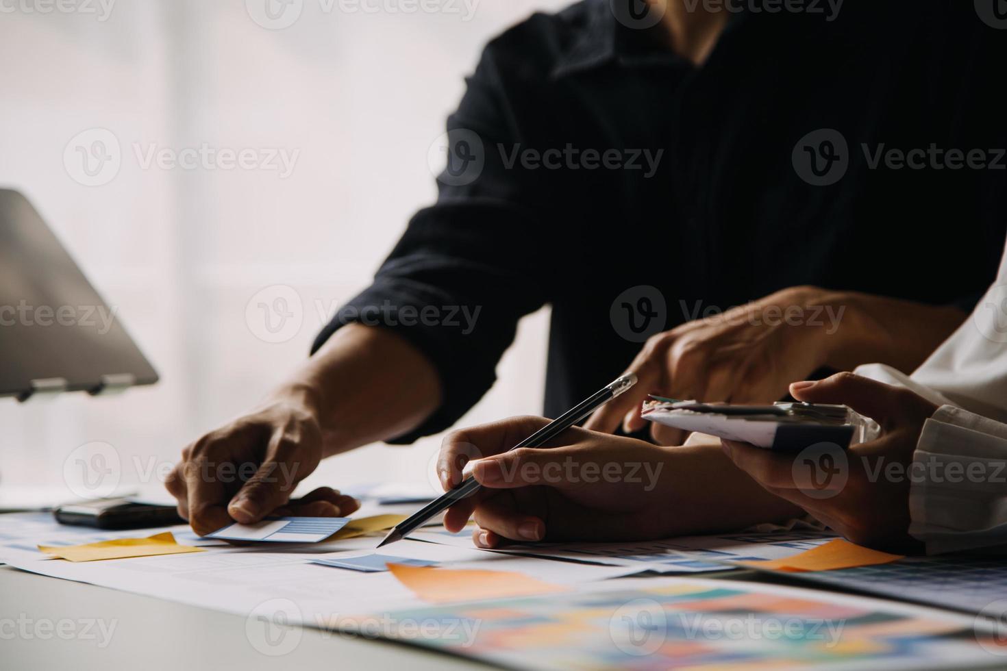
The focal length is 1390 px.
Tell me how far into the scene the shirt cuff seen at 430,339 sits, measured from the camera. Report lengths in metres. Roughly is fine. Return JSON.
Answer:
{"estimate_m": 1.33}
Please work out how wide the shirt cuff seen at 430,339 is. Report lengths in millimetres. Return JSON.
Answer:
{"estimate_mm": 152}
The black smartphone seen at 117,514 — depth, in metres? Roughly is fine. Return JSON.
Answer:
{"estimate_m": 1.06}
